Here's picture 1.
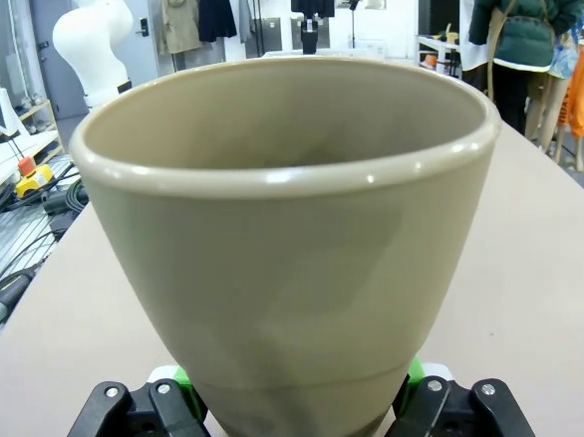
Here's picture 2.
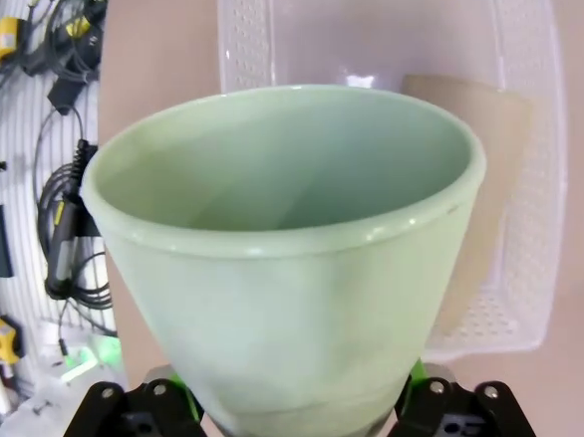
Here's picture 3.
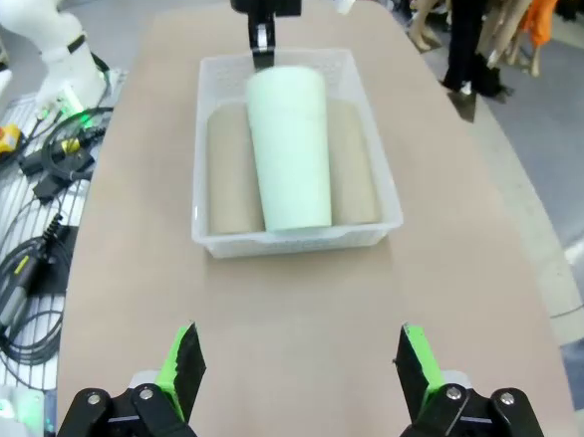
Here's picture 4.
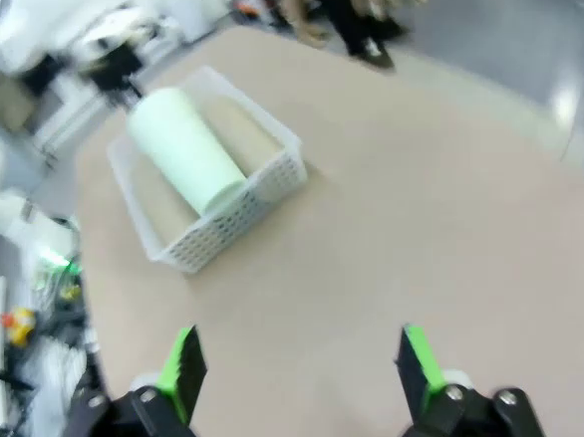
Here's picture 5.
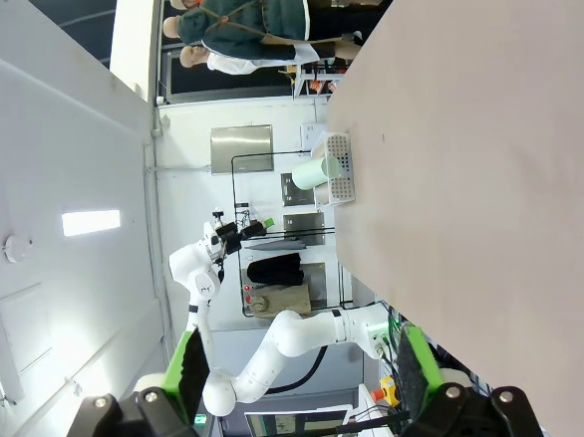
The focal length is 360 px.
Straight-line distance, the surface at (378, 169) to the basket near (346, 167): 24.2 cm.
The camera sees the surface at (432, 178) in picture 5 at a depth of 52.1 cm.
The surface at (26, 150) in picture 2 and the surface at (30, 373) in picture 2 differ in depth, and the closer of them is the surface at (26, 150) in picture 2.
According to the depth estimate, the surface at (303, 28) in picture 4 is 231.7 cm from the camera.
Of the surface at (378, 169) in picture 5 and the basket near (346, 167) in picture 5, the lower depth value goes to the surface at (378, 169) in picture 5.
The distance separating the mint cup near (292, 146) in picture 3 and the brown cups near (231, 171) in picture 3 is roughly 8.1 cm.
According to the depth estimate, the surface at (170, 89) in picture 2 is 30.7 cm from the camera.
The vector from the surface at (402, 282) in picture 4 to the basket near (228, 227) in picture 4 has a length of 20.3 cm.
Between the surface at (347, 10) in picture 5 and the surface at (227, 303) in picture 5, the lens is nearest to the surface at (347, 10) in picture 5.
